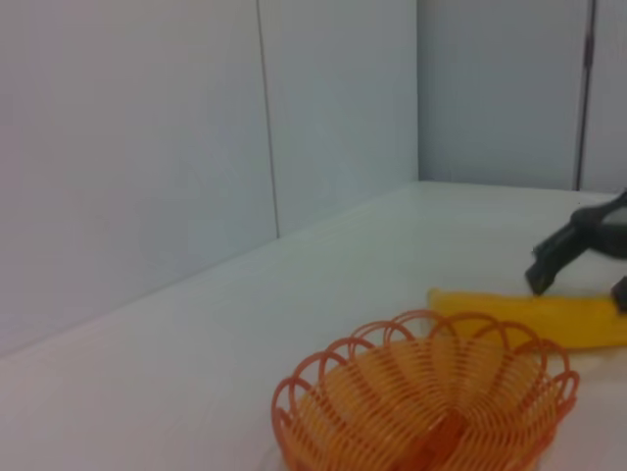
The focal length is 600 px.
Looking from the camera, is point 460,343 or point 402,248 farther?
point 402,248

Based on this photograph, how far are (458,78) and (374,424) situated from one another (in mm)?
770

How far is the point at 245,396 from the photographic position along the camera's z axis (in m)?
0.403

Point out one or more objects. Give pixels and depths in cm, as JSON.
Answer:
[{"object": "basket", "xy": [293, 397], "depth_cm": 30.6}, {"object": "banana", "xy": [510, 312], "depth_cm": 42.6}]

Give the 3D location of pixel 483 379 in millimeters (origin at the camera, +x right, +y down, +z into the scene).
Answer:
(106, 85, 361)

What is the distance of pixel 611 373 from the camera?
400 mm

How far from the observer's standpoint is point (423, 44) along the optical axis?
0.995 metres

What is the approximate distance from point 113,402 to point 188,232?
0.245m

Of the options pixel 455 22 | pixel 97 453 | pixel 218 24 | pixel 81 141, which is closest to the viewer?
pixel 97 453

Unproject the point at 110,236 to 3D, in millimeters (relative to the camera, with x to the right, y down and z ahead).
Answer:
(-178, -1, 544)

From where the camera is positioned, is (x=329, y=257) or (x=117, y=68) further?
(x=329, y=257)

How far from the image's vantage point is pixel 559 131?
0.911 m

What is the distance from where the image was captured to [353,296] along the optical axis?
55.5cm

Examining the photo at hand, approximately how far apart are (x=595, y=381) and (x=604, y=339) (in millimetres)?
44

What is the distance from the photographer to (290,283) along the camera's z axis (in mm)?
600

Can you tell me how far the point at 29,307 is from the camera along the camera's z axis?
1.611 ft

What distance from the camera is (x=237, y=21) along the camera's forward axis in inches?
25.09

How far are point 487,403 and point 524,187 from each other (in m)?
0.687
